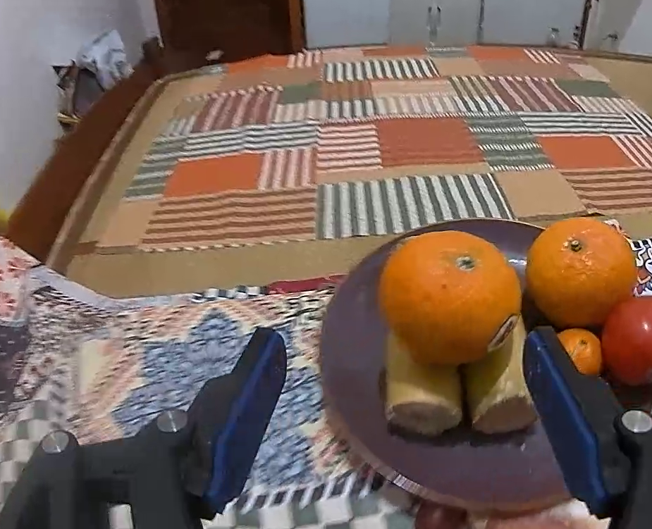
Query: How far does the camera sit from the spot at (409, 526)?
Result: 18.0 cm
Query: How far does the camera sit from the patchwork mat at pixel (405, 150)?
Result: 74.1 cm
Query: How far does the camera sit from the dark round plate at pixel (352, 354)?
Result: 23.4 cm
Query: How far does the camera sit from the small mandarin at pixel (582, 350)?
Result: 19.1 cm
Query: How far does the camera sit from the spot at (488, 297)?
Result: 16.7 cm
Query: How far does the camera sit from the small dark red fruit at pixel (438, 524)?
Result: 16.7 cm
